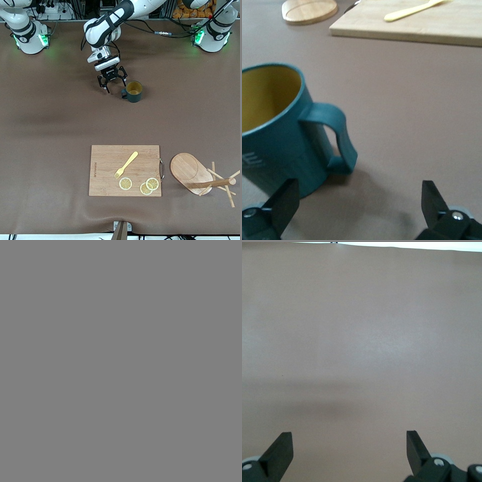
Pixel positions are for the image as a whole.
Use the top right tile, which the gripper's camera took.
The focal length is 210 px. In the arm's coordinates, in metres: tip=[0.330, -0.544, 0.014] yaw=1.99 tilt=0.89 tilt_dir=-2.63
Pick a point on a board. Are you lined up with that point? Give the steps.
Board: pixel (431, 16)
Where the gripper would land if lowered straight down: (365, 203)
Gap right in the picture ≈ 0.121 m
Gap up in the picture ≈ 0.330 m
Picture right, in the arm's axes = (cos(yaw), sin(yaw)) = (cos(1.99), sin(1.99)) = (-0.407, 0.913)
Picture up, in the arm's axes = (-sin(yaw), cos(yaw)) = (-0.913, -0.407)
Move = gap right · picture right + gap up · picture up = 0.121 · (-0.407, 0.913) + 0.330 · (-0.913, -0.407) = (-0.351, -0.024) m
Target = tip + move = (0.330, -0.544) + (-0.351, -0.024) = (-0.021, -0.568) m
Distance to move = √((-0.351)² + (-0.024)²) = 0.352 m
Lined up (within 0.02 m)? 0.352 ≥ 0.02, so no
